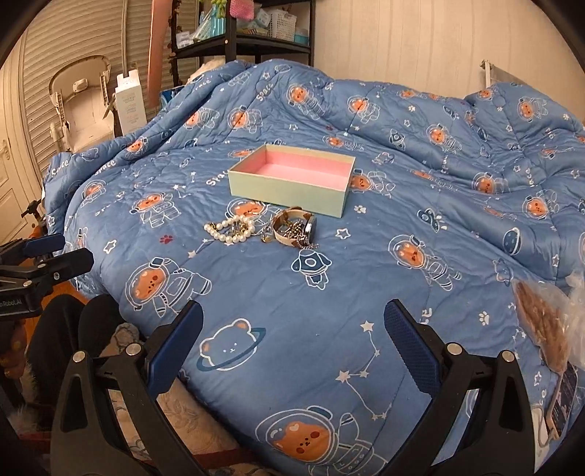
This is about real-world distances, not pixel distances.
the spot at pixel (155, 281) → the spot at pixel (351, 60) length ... 1.603 m
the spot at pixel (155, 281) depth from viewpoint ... 0.234 m
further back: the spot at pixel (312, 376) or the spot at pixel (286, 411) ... The spot at pixel (312, 376)
